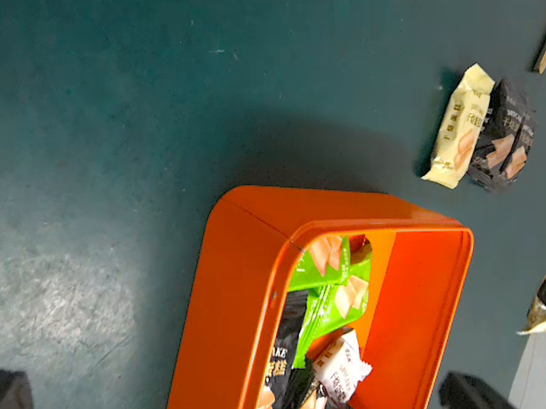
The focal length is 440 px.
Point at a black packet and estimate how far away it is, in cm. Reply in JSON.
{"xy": [502, 147], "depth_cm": 37.1}
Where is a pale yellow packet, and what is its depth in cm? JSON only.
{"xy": [467, 106], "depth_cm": 33.2}
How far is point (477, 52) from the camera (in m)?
0.351
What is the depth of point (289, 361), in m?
0.238
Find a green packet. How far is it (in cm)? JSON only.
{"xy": [341, 300], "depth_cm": 28.1}
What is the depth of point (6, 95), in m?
0.154
